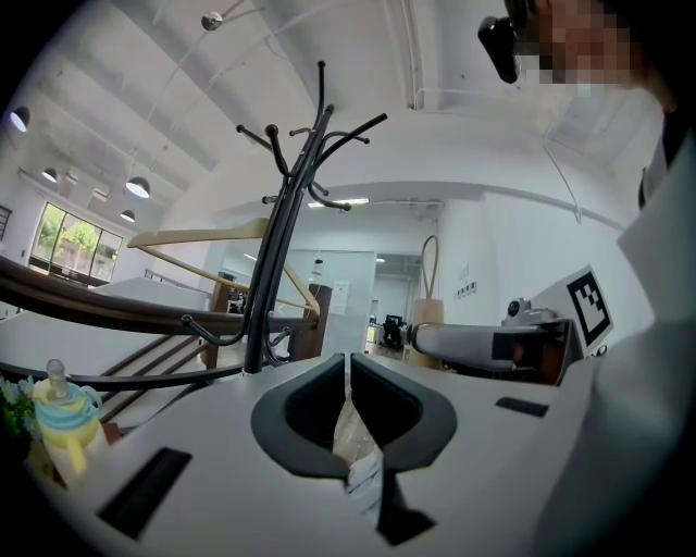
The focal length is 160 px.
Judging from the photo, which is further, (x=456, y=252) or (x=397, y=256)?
(x=397, y=256)

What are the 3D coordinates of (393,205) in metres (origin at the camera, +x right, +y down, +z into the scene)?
(0.974, -1.515, 3.208)

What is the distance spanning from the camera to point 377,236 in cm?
318.2

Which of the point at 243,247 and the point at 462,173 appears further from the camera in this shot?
the point at 243,247

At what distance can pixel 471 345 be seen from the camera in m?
0.10

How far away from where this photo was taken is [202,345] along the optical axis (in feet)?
5.24

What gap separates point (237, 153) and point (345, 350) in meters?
4.37

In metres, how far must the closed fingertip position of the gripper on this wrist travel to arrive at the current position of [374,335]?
5.36

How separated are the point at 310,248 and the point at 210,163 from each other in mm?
2962

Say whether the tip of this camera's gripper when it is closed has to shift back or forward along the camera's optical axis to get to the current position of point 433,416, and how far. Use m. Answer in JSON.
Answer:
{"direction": "back", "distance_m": 0.066}

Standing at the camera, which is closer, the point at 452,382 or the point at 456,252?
the point at 452,382

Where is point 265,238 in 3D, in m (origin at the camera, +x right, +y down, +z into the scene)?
(-0.144, -0.069, 0.273)

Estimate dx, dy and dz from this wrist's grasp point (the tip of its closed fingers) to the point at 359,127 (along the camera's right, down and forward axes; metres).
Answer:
(0.018, -0.357, 0.154)

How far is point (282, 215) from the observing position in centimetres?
28.2

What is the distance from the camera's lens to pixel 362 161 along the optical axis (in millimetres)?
1364

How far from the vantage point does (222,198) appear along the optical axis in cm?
206.4

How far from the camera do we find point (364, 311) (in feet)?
9.97

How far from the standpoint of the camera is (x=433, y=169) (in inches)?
45.03

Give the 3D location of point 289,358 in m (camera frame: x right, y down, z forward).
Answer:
(-0.338, 0.485, 0.891)

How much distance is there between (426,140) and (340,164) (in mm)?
888

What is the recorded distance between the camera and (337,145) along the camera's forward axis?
28.8cm

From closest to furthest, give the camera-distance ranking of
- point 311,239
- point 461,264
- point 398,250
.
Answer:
point 461,264 < point 398,250 < point 311,239

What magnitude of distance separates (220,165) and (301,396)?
4278mm

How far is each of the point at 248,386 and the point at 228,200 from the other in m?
2.78

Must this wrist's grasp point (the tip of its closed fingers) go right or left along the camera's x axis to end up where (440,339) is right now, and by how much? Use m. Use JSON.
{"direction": "right", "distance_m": 0.063}

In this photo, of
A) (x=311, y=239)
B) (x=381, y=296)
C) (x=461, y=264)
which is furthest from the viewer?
(x=381, y=296)

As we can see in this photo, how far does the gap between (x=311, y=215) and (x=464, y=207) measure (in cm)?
312.1
